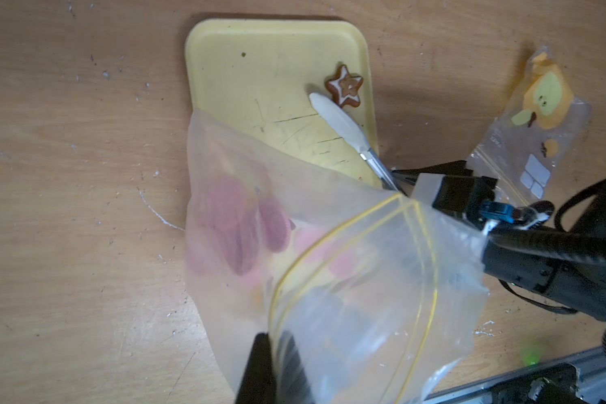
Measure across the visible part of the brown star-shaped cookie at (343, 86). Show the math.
Actual size ≈ 4.3 cm
Edges: (331, 77), (359, 98)
Size in the image = √((359 - 331)² + (98 - 77)²) = 35 px
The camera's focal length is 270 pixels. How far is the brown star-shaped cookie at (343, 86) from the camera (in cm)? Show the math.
Depth = focal length · actual size / size in the image = 270 · 4.3 / 35 = 33.2 cm
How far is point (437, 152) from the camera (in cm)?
40.3
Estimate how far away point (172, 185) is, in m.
0.289
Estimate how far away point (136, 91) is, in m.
0.276
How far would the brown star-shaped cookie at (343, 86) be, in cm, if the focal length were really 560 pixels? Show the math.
Depth = focal length · actual size / size in the image = 560 · 4.3 / 35 = 68.8 cm
